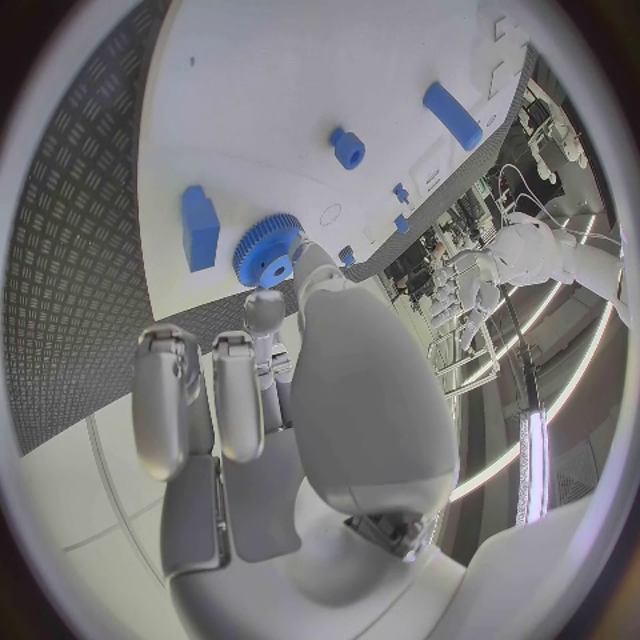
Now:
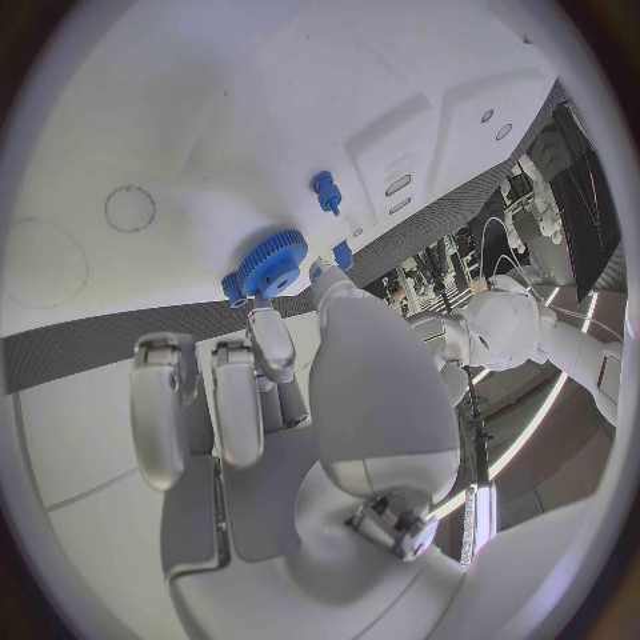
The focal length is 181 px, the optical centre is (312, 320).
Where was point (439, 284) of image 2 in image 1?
[474, 231]
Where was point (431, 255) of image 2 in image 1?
[463, 205]
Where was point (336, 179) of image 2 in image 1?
[403, 184]
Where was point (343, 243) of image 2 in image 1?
[401, 215]
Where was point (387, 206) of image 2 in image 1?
[426, 186]
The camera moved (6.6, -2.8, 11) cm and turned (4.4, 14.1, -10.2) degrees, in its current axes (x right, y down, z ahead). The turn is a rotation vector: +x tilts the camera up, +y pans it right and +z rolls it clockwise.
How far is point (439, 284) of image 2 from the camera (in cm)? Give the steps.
Same point in image 1: (474, 231)
Lens distortion: too large to triangulate
Depth: about 61.3 cm
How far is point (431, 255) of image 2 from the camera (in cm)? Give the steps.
Same point in image 1: (463, 205)
Lens distortion: too large to triangulate
Depth: about 64.8 cm
